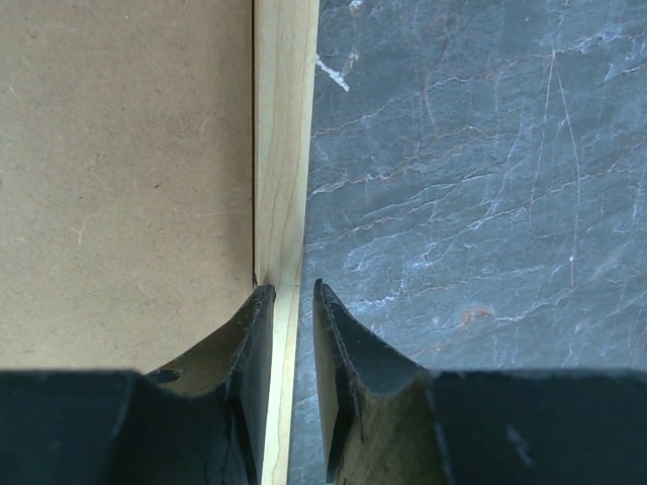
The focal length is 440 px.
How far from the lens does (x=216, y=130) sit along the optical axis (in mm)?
124

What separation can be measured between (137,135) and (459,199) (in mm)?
122

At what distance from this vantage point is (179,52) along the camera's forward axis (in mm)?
111

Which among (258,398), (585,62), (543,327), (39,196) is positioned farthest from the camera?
(543,327)

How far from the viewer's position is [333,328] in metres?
0.10

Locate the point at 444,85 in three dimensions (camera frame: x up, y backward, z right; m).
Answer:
(0.052, -0.148, 0.040)

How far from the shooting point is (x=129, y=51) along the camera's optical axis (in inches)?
4.21

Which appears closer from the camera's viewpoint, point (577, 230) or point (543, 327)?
point (577, 230)

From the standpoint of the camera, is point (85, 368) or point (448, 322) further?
point (448, 322)

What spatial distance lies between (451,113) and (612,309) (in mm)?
179

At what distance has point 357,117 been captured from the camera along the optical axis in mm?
145

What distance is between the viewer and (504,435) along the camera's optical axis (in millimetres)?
31

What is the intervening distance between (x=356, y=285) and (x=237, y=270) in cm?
5.6

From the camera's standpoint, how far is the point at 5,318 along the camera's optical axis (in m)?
0.13

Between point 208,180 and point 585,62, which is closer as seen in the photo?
point 208,180

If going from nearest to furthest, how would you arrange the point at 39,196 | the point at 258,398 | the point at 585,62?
the point at 258,398 < the point at 39,196 < the point at 585,62

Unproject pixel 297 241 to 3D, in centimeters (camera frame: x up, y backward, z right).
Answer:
(0.0, -14.8, -0.9)

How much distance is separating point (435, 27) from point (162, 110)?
8.6cm

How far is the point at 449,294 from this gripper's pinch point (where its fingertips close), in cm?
9.1

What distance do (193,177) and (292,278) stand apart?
0.162ft

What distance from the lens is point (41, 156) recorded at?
113 mm

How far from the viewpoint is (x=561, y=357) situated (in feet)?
0.89

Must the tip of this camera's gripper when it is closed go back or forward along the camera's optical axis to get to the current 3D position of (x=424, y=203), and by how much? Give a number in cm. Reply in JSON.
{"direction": "forward", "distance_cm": 2.4}

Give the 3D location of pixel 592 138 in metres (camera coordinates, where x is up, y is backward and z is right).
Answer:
(0.042, -0.182, 0.108)

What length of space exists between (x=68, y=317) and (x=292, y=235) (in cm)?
8.1

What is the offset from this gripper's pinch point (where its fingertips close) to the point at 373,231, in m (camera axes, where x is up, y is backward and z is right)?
(0.021, -0.024, 0.030)

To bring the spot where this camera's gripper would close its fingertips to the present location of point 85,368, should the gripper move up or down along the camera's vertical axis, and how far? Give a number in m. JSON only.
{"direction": "down", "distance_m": 0.029}
